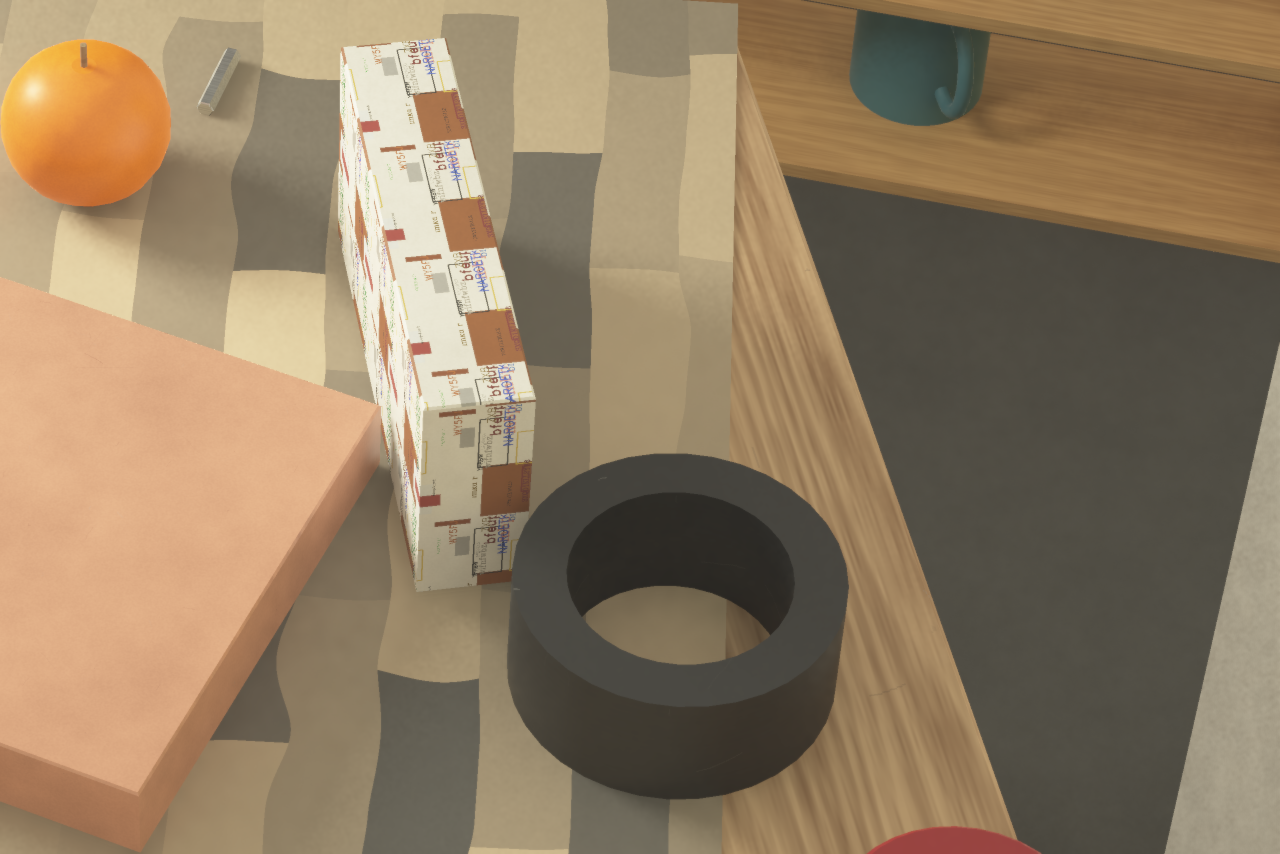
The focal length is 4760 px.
* **distance between the surface at (174, 147) and the surface at (145, 351):** 0.14 metres
* **the box located at (434, 314) camera depth:** 1.59 metres
* **range to the surface at (145, 351):** 1.66 metres
* **the surface at (98, 764) z distance from camera:** 1.53 metres
* **camera proximity the surface at (174, 147) vs the surface at (849, 38):** the surface at (174, 147)
